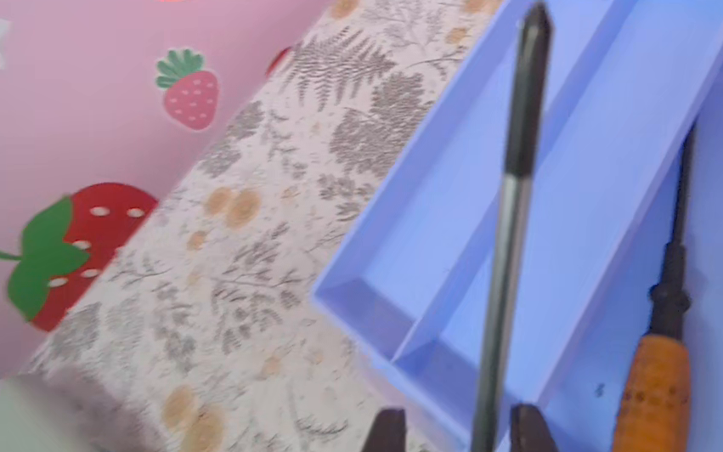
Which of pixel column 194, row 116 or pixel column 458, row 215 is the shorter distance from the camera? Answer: pixel column 458, row 215
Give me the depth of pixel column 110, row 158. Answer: ~66.7 cm
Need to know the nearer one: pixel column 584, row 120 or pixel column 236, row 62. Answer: pixel column 584, row 120
